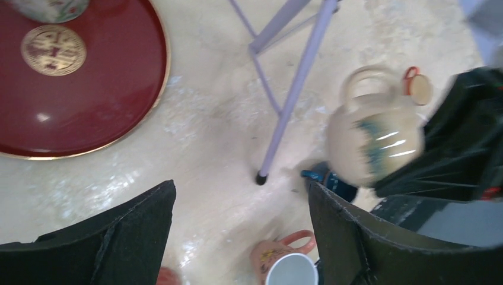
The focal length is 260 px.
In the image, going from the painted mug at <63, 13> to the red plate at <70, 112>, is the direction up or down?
down
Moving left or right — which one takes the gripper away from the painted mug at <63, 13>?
right
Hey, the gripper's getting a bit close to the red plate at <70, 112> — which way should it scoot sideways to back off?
right
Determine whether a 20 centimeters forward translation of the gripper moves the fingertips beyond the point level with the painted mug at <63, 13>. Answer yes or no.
no
